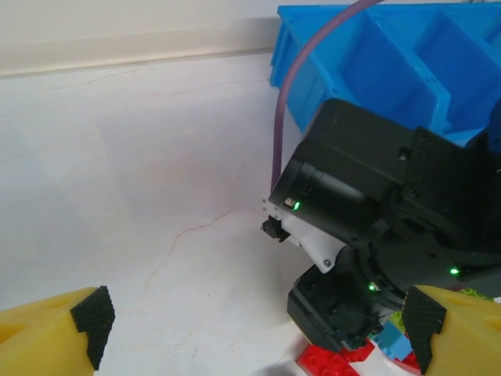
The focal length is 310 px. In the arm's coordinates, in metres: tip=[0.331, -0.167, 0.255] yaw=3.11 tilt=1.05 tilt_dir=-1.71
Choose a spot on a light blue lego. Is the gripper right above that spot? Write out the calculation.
Light blue lego: at (392, 341)
Spot straight below the gripper: (211, 362)
Gap right in the image ≈ 0.157 m
Gap up in the image ≈ 0.013 m
Image right, in the arm's axes = (cos(yaw), sin(yaw)) = (cos(3.11), sin(3.11)) = (-1.000, 0.032)
Image up, in the arm's axes = (-sin(yaw), cos(yaw)) = (-0.032, -1.000)
Move = gap right × image right + gap up × image up = 0.157 × (-1.000, 0.032) + 0.013 × (-0.032, -1.000) = (-0.157, -0.008) m
New position = tip + move = (0.331, -0.167) + (-0.157, -0.008) = (0.174, -0.175) m
Length of the move = √((-0.157)² + (-0.008)²) = 0.157 m
Lined up (within 0.02 m)? 0.157 ≥ 0.02, so no
